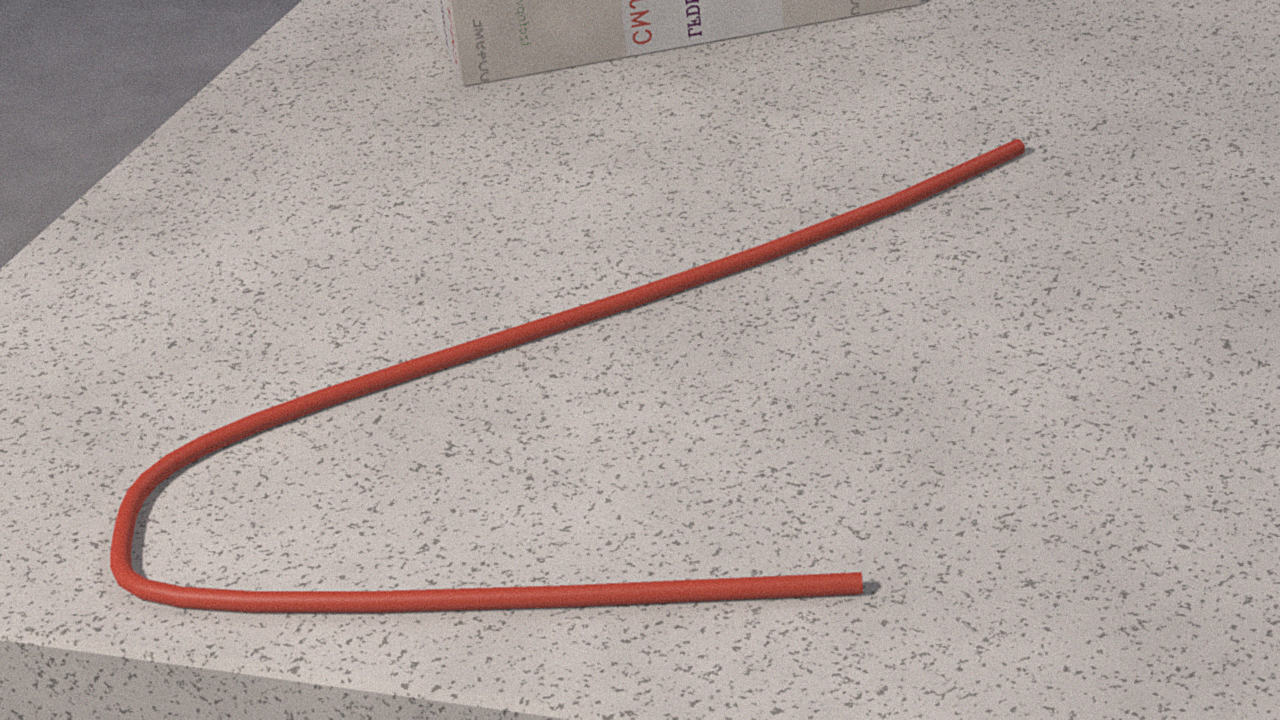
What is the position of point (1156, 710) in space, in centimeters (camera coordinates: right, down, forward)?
(10.6, 7.2, 53.2)

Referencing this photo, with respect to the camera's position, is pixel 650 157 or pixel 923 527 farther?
pixel 650 157

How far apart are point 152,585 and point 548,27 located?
11.91 inches

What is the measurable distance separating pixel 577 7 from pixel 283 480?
10.01 inches

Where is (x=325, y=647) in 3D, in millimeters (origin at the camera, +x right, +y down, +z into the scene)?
(-70, 64, 578)

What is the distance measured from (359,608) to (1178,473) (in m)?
0.193

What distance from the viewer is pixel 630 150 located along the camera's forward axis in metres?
0.791

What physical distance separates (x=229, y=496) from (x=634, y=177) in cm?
19.0

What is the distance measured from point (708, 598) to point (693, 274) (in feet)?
0.493

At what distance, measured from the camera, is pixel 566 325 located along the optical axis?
69.3 cm

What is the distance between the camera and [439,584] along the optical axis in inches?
23.45

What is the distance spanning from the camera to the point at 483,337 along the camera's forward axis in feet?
2.251

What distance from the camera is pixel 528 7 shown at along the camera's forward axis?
83.6 centimetres

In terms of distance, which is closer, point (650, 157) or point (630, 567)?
point (630, 567)

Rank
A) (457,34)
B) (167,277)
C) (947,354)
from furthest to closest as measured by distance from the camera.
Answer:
(457,34) > (167,277) > (947,354)

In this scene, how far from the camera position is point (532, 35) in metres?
0.841

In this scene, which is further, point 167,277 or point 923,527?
point 167,277

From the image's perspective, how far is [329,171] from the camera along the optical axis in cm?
79.8

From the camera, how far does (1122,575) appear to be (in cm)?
57.4

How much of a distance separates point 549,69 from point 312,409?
0.217 meters

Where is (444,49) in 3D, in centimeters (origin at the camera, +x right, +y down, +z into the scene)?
(-6.6, -10.5, 87.4)

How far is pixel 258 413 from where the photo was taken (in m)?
0.662

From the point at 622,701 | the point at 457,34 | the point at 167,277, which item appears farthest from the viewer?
the point at 457,34
